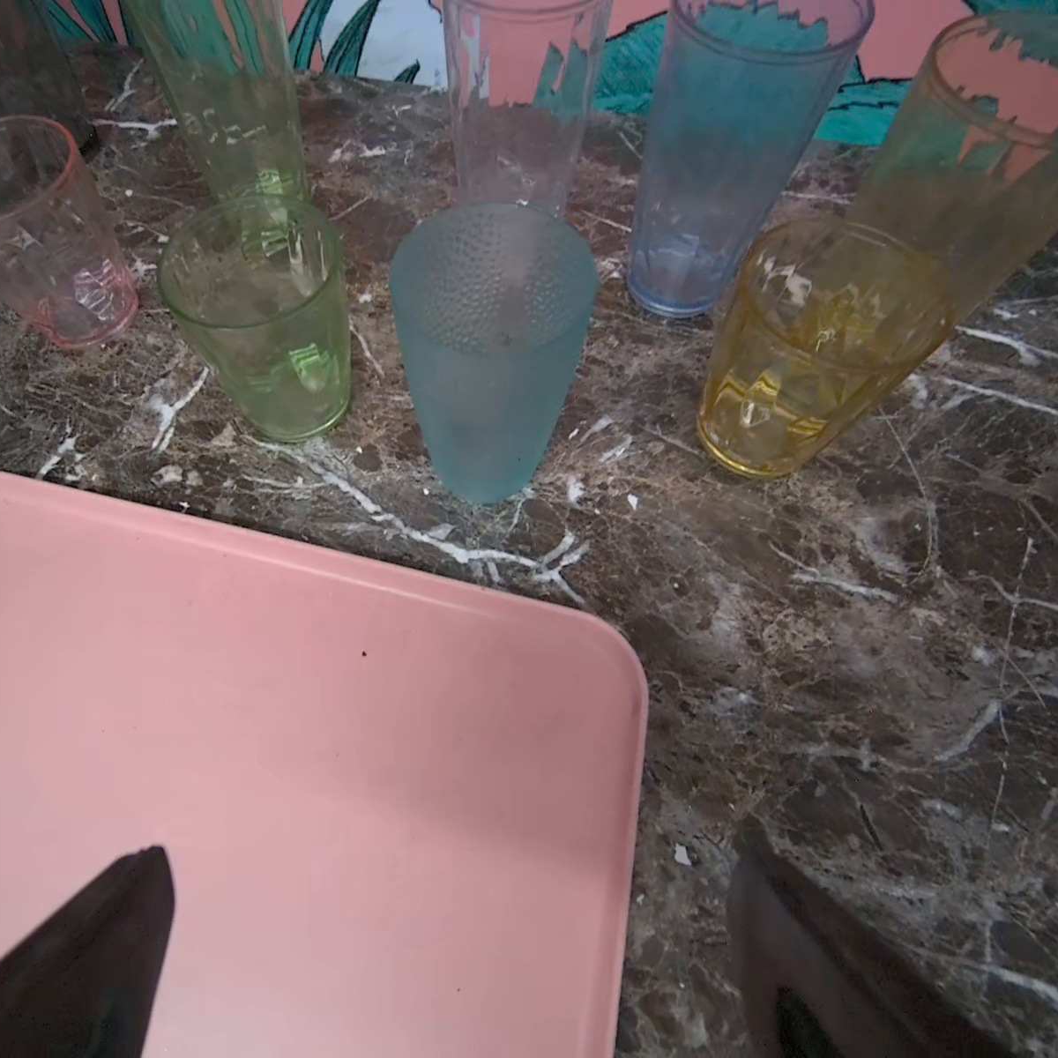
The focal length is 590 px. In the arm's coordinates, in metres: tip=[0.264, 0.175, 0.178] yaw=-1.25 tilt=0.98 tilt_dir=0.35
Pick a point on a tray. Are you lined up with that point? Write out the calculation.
Tray: at (91, 677)
Where the gripper would land if it went straight down: (459, 896)
Offset right in the image ≈ -0.173 m
Offset up in the image ≈ 0.086 m
Image right, in the arm's axes = (cos(yaw), sin(yaw)) = (cos(-1.25), sin(-1.25)) = (0.315, -0.949)
Image up, in the arm's axes = (-sin(yaw), cos(yaw)) = (0.949, 0.315)
Move = offset right · image right + offset up · image up = -0.173 · (0.315, -0.949) + 0.086 · (0.949, 0.315) = (0.027, 0.191) m
Target = tip + move = (0.264, 0.175) + (0.027, 0.191) = (0.291, 0.366) m
Distance to move = √(0.027² + 0.191²) = 0.193 m
Lined up (within 0.02 m)? 0.193 ≥ 0.02, so no
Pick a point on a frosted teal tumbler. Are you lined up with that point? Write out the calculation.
Frosted teal tumbler: at (490, 361)
Where the gripper would land if it went straight down: (459, 896)
Offset right in the image ≈ 0.017 m
Offset up in the image ≈ 0.158 m
Image right, in the arm's axes = (cos(yaw), sin(yaw)) = (cos(-1.25), sin(-1.25)) = (0.315, -0.949)
Image up, in the arm's axes = (-sin(yaw), cos(yaw)) = (0.949, 0.315)
Move = offset right · image right + offset up · image up = 0.017 · (0.315, -0.949) + 0.158 · (0.949, 0.315) = (0.155, 0.034) m
Target = tip + move = (0.264, 0.175) + (0.155, 0.034) = (0.419, 0.209) m
Distance to move = √(0.155² + 0.034²) = 0.159 m
Lined up (within 0.02 m)? 0.159 ≥ 0.02, so no
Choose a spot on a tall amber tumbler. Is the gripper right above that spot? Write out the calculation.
Tall amber tumbler: at (1037, 100)
Where the gripper would land if it went straight down: (459, 896)
Offset right in the image ≈ 0.245 m
Offset up in the image ≈ 0.264 m
Image right, in the arm's axes = (cos(yaw), sin(yaw)) = (cos(-1.25), sin(-1.25)) = (0.315, -0.949)
Image up, in the arm's axes = (-sin(yaw), cos(yaw)) = (0.949, 0.315)
Move = offset right · image right + offset up · image up = 0.245 · (0.315, -0.949) + 0.264 · (0.949, 0.315) = (0.328, -0.149) m
Target = tip + move = (0.264, 0.175) + (0.328, -0.149) = (0.592, 0.026) m
Distance to move = √(0.328² + (-0.149)²) = 0.360 m
Lined up (within 0.02 m)? 0.360 ≥ 0.02, so no
